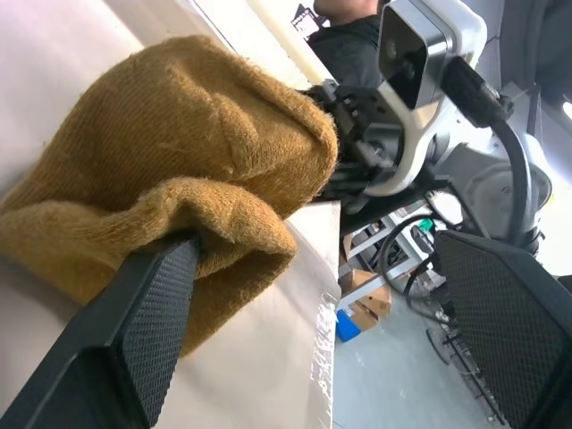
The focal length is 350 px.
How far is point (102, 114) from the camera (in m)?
0.098
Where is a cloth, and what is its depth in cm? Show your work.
Pixel: (183, 138)
Endpoints: (66, 118), (289, 261)
Apparent size = sqrt((289 - 66)^2 + (261 - 118)^2) = 265 px
True size: about 7.8 cm
Distance from the camera = focal length * true size / apparent size = 350 * 7.8 / 265 = 10.3 cm
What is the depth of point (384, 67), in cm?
18.7
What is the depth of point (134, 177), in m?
0.103
